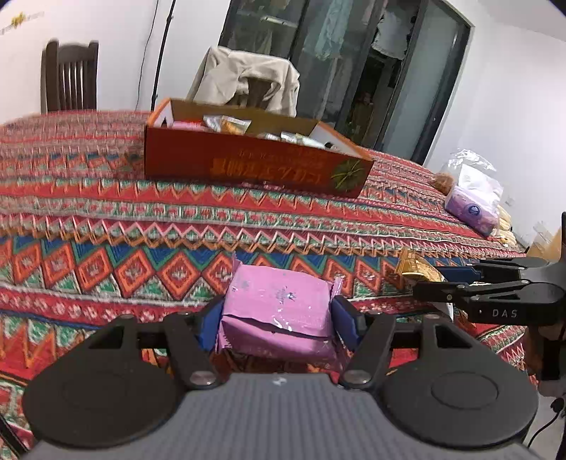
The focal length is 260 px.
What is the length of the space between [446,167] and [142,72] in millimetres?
1732

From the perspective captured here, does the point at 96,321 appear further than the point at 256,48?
No

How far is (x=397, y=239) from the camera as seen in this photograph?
338mm

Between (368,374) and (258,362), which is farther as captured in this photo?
(258,362)

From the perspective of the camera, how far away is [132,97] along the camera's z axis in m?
1.30

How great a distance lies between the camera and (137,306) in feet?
0.52

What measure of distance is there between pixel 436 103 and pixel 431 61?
1.525 feet

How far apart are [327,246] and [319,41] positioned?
100.50 inches

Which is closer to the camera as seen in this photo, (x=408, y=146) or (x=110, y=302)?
(x=110, y=302)

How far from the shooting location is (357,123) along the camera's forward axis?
3483 millimetres

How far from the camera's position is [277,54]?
178.0 cm

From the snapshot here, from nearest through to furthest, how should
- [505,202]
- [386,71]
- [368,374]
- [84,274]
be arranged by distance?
[368,374]
[84,274]
[505,202]
[386,71]

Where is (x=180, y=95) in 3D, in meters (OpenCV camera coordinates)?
(-0.690, -0.964, 1.536)

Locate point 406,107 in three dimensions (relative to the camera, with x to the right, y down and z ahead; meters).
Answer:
(1.239, -1.267, 2.166)

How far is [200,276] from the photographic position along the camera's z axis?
0.20m

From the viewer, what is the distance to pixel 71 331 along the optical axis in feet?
0.40

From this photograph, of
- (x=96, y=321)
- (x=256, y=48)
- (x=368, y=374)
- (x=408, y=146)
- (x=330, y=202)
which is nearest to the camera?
(x=368, y=374)

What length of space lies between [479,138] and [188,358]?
3.00 meters

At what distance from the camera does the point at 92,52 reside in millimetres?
665

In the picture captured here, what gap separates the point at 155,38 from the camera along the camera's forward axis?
3.843ft

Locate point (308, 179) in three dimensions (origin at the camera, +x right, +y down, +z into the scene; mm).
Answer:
(39, -79, 364)

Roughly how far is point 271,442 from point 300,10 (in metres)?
2.41

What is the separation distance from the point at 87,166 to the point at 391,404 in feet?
1.31
